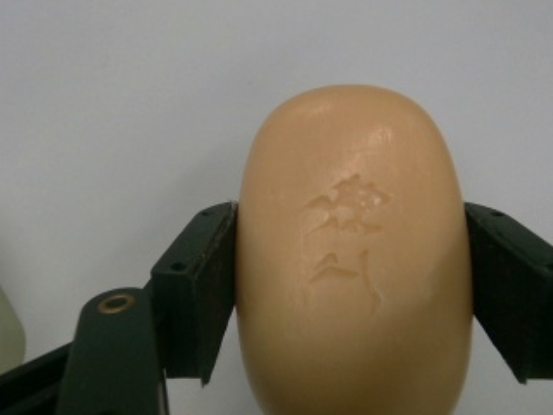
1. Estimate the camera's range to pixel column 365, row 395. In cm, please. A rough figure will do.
7 cm
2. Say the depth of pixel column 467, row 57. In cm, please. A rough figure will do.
19 cm
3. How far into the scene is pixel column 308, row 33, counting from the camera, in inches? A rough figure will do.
8 in
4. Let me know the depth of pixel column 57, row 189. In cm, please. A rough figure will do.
18 cm
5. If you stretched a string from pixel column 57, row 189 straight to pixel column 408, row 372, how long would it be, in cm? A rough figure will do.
17 cm
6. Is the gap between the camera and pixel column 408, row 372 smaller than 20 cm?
yes
